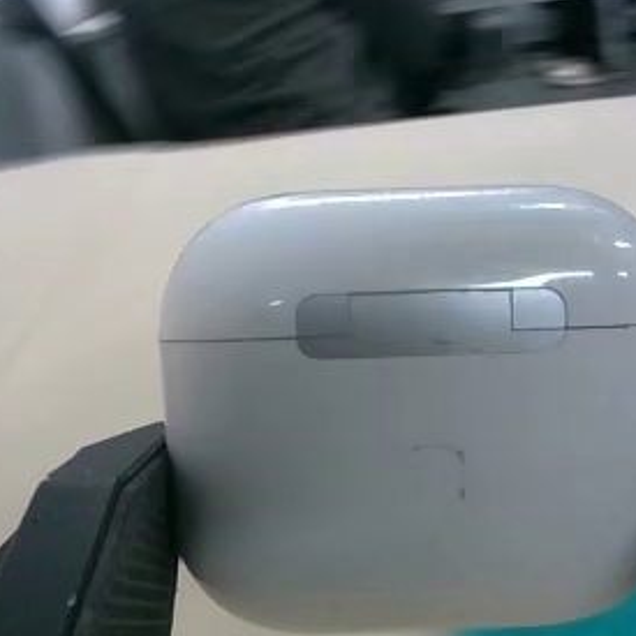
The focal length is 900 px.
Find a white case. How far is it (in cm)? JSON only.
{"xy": [424, 382], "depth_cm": 8.8}
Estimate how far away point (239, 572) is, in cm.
9.3
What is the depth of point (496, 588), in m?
0.092
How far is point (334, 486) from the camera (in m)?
0.090
